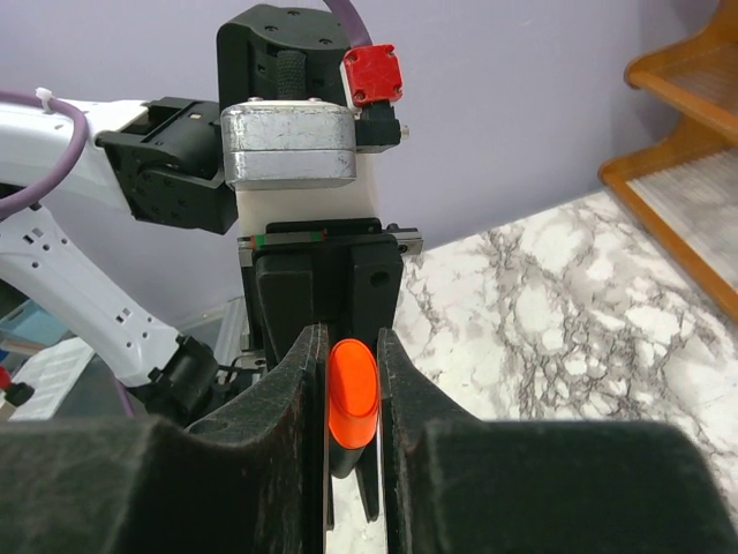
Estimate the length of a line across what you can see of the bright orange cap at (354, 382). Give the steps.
Physical size: about 3.3 cm
Edges: (354, 339), (354, 448)
Apparent size = 448 - 339 = 109 px
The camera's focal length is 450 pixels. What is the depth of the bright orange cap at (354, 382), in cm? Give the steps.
Distance from the camera = focal length * physical size / apparent size = 450 * 3.3 / 109 = 13.6 cm
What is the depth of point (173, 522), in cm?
3.8
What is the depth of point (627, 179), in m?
0.665
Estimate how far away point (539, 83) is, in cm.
62.5
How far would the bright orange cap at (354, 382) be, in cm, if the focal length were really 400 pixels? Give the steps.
Distance from the camera = focal length * physical size / apparent size = 400 * 3.3 / 109 = 12.1 cm
